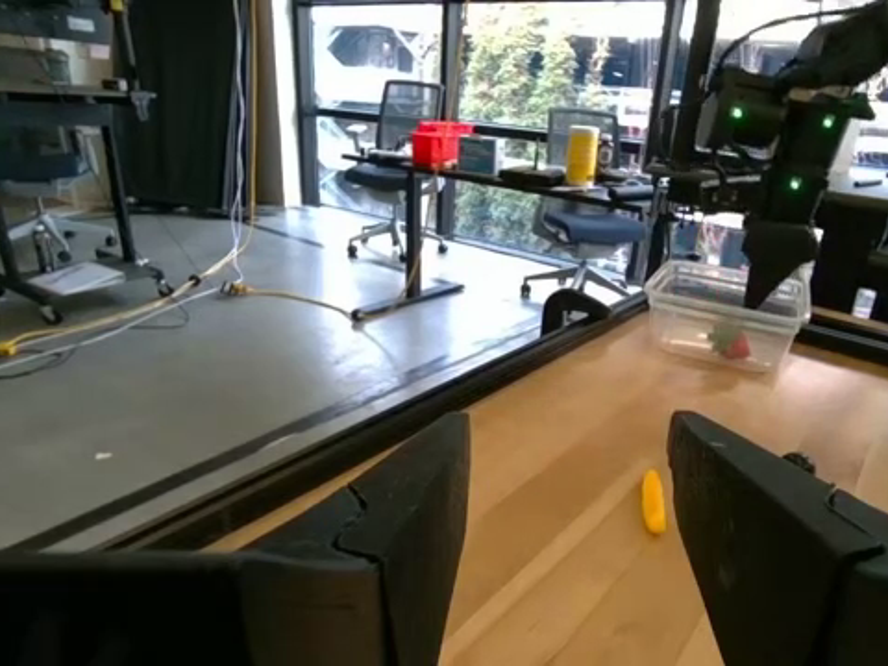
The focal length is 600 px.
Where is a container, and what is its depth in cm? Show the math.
Pixel: (707, 330)
Edge pixels: (652, 311), (801, 322)
Apparent size = sqrt((801 - 652)^2 + (322 - 311)^2) = 149 px
Real size ≈ 14.4 cm
Depth = focal length * real size / apparent size = 600 * 14.4 / 149 = 58.0 cm
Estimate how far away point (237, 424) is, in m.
2.007
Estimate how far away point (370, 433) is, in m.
0.431
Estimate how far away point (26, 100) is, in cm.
253.3
